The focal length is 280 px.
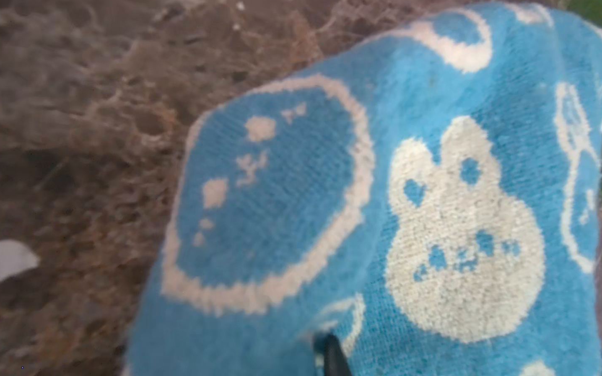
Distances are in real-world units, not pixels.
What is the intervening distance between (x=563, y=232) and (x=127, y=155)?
0.427 feet

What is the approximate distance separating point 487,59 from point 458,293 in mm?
67

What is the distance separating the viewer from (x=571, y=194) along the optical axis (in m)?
0.087

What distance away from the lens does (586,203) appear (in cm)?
9.1

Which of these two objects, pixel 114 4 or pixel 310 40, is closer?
pixel 114 4

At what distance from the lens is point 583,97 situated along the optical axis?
0.108 meters

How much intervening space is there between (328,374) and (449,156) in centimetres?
7.0

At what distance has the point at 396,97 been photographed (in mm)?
70

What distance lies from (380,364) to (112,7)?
0.117m

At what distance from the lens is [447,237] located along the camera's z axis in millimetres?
88

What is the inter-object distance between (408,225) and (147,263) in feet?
0.250

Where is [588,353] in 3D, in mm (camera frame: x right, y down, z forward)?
(95, 51, 88)

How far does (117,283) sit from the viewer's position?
0.245 feet

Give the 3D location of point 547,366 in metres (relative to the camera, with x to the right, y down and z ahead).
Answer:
(0.078, 0.053, 0.085)

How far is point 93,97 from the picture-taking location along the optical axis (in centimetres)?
6.8

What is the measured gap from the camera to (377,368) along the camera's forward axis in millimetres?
89

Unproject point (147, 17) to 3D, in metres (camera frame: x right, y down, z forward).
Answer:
(-0.037, -0.039, 0.071)

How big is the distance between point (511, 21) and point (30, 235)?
141 mm

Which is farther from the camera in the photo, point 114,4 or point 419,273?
point 419,273

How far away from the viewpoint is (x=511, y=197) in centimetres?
8.6
